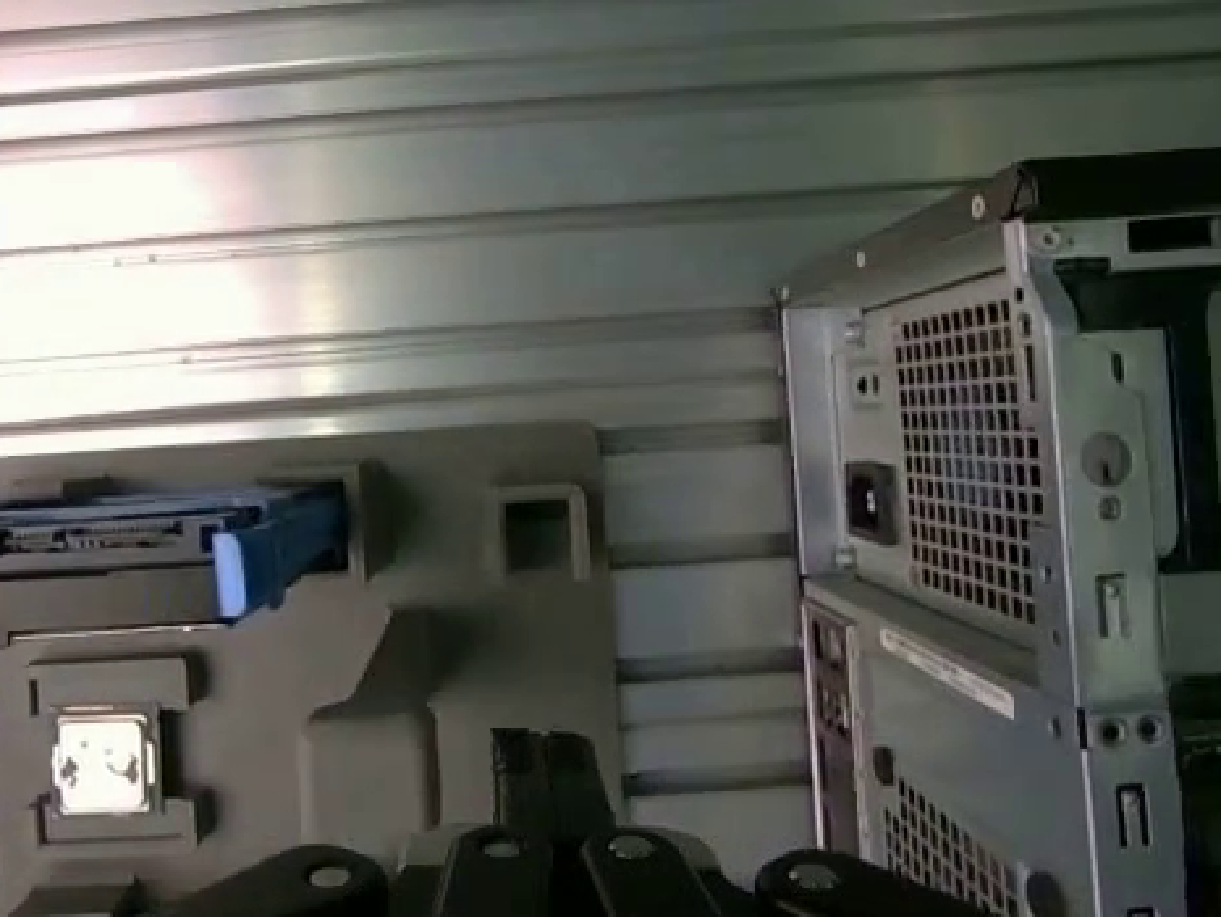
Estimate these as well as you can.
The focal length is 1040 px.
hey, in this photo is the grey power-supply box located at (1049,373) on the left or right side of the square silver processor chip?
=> right
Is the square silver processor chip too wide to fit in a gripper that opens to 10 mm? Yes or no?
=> Yes
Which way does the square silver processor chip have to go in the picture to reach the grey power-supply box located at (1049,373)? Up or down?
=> up
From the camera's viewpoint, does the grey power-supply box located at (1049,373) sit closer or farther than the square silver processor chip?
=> closer
